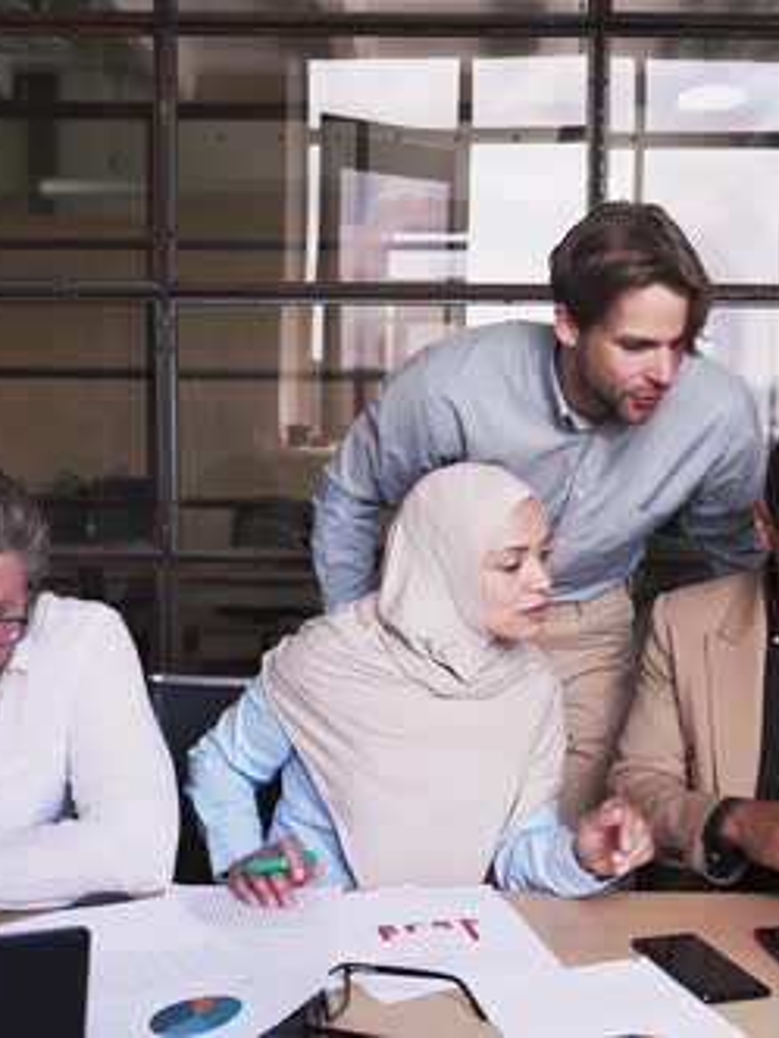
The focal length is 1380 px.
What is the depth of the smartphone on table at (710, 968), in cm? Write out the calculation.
Endpoints: (632, 942), (771, 994)
Real span ≈ 14.0 cm
Span in the image = √((771 − 632)² + (994 − 942)²) = 148 px
Depth = focal length × real span / span in the image = 1380 × 14.0 / 148 = 130.5 cm
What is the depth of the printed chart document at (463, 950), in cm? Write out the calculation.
Endpoints: (341, 962), (545, 943)
Real span ≈ 20.6 cm
Span in the image = √((545 − 341)² + (962 − 943)²) = 205 px
Depth = focal length × real span / span in the image = 1380 × 20.6 / 205 = 138.7 cm
